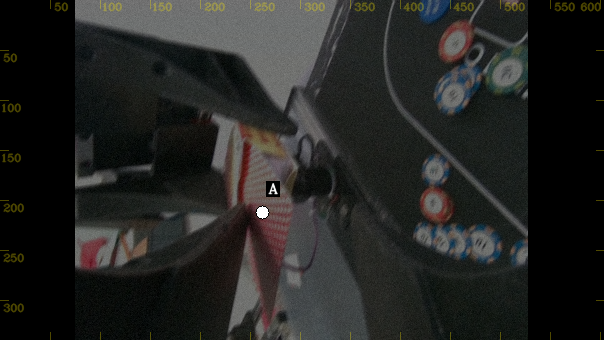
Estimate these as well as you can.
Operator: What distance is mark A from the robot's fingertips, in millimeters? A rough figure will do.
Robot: 26
